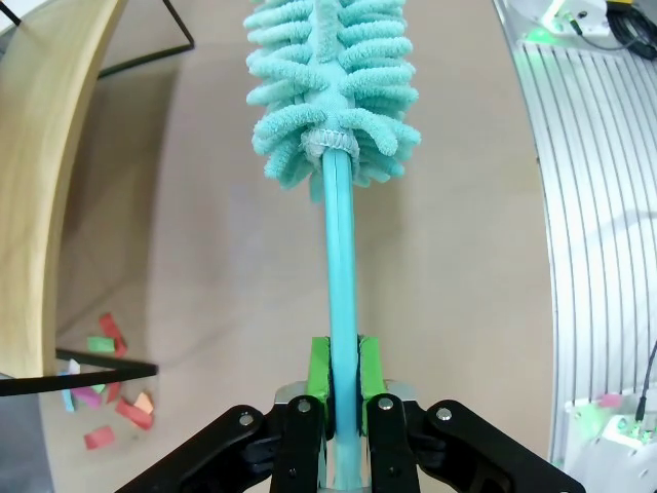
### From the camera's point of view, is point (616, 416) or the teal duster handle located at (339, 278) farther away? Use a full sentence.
Of the teal duster handle located at (339, 278) and point (616, 416), the one sitting further away is point (616, 416).

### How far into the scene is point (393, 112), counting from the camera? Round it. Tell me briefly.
Point (393, 112) appears at a camera distance of 13 cm.

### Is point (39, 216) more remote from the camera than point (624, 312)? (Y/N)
N

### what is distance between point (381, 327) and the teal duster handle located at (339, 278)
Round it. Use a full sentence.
The real-world distance between point (381, 327) and the teal duster handle located at (339, 278) is approximately 22 cm.

